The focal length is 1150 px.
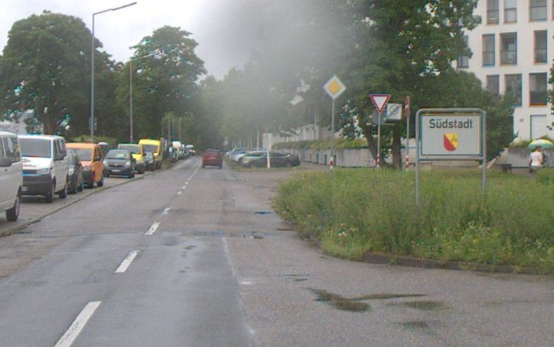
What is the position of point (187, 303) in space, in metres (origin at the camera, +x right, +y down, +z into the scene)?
(-0.87, 1.21, 11.32)

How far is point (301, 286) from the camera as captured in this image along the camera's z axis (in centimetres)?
1310

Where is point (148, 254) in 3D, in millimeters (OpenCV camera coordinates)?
(-1846, 1109, 16563)

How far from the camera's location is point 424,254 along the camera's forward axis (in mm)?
15947

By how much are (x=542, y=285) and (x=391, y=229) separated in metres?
3.55

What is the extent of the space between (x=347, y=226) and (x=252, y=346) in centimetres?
959

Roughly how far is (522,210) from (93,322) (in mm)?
7187

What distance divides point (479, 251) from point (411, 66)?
41323mm

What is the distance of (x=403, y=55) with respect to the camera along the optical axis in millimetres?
56222

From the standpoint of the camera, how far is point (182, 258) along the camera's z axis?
1589cm

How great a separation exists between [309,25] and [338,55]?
627 centimetres

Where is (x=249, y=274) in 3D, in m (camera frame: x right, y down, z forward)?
(-0.35, 1.19, 14.36)

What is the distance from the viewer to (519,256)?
15.1 metres

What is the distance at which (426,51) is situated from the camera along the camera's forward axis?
5589 centimetres

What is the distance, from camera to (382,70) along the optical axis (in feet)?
177

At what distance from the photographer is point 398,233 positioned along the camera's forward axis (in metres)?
16.6

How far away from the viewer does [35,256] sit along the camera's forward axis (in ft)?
57.6
